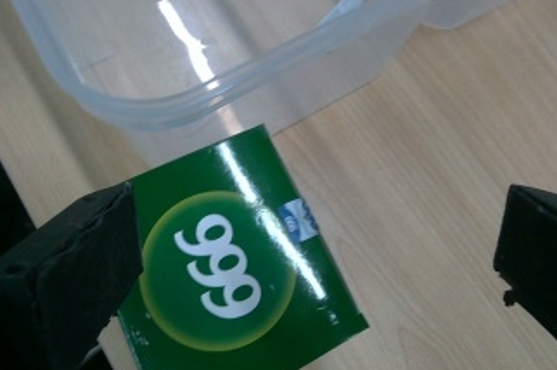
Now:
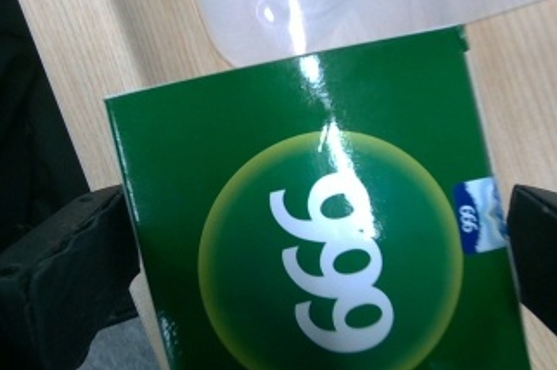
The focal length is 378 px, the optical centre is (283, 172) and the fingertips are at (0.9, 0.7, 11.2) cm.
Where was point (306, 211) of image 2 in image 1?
[196, 239]
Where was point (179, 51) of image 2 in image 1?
[120, 171]
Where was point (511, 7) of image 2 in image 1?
[340, 96]
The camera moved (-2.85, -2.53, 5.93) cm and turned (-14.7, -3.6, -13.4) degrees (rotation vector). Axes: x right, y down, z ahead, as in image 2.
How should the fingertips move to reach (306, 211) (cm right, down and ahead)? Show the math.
In image 1: (196, 239)
Lens distortion: small
Corrected for the turn = (196, 239) rotated by (14.7, 3.6, 13.4) degrees = (219, 123)
Shift in y = 123 - 211 = -88 px
Pixels from centre = 123 - 172 = -49 px
Depth = (focal length * move down - pixels from centre * move ahead) / shift = (378 * (-2.53) - (-49) * 5.93) / (-88) = (-956.34 - (-290.57)) / (-88) = -665.77 / (-88) = 7.6 cm
Right of the camera = (x - centre x) * depth / focal length = (306 - 283) * 7.6 / 378 = 0.5 cm
Down from the camera = (y - centre y) * depth / focal length = (211 - 172) * 7.6 / 378 = 0.8 cm
From the fingertips = (right, down, depth) - fingertips = (0.5, 0.8, 7.6) - (0.9, 0.7, 11.2) = (-0.4, 0.1, -3.6) cm
Is that point where the fingertips would close? maybe
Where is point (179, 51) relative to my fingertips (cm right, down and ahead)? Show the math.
In image 1: (120, 171)
Lens distortion: small
Corrected for the turn = (120, 171) rotated by (14.7, 3.6, 13.4) degrees = (157, 37)
Shift in x = 157 - 179 = -22 px
Pixels from centre = 157 - 283 = -126 px
Depth = (focal length * move right - pixels from centre * move ahead) / shift = (378 * (-2.85) - (-126) * 5.93) / (-22) = (-1077.3 - (-747.18)) / (-22) = -330.12 / (-22) = 15.0 cm
Right of the camera = (x - centre x) * depth / focal length = (179 - 283) * 15.0 / 378 = -4.1 cm
Down from the camera = (y - centre y) * depth / focal length = (51 - 172) * 15.0 / 378 = -4.8 cm
From the fingertips = (right, down, depth) - fingertips = (-4.1, -4.8, 15.0) - (0.9, 0.7, 11.2) = (-5.0, -5.5, 3.8) cm
Is that point where the fingertips would close? no
